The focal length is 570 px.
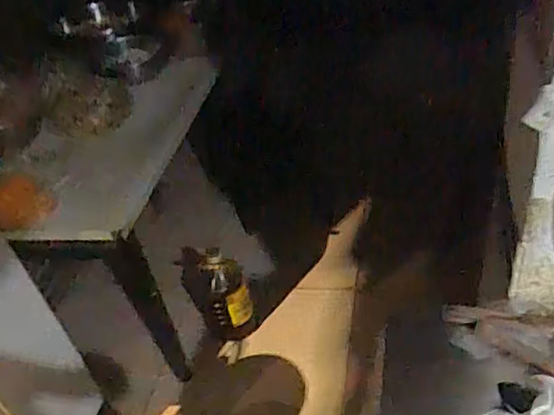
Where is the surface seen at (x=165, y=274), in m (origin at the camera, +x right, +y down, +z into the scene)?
(-0.348, 0.211, 1.821)

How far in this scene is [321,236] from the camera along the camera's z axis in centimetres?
197.5

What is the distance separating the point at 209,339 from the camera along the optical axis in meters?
1.847

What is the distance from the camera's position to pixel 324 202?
70.23 inches

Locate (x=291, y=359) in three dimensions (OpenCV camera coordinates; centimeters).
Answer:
(4.9, 49.8, 184.9)

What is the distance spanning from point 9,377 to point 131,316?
15.24 inches

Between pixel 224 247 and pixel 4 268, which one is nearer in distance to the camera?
pixel 4 268

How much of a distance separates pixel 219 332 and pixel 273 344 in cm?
18.0

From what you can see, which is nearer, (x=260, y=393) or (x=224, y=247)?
(x=260, y=393)

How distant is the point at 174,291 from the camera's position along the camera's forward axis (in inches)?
72.39

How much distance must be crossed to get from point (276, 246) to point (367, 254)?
0.327 meters

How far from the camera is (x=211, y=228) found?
2.019 meters

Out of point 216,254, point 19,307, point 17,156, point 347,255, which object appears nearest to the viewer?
point 17,156

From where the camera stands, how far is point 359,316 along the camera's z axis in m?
1.842

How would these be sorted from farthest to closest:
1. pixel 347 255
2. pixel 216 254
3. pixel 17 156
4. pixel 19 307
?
pixel 347 255
pixel 216 254
pixel 19 307
pixel 17 156

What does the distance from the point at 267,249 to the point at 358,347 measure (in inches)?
19.16

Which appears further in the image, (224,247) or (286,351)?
(224,247)

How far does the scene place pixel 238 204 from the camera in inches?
74.81

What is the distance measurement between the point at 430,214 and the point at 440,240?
9.7cm

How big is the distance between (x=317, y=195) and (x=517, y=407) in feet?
3.823

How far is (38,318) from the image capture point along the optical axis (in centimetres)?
157.7

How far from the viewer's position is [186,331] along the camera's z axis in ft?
6.071

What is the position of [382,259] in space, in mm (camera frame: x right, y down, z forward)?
(363, 180, 1913)
